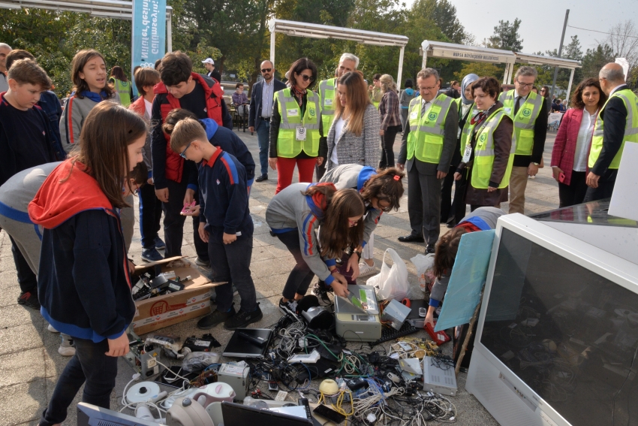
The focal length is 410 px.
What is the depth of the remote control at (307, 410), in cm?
215.3
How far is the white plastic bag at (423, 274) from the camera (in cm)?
388.3
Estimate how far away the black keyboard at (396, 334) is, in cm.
311.9
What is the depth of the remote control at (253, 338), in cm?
284.4
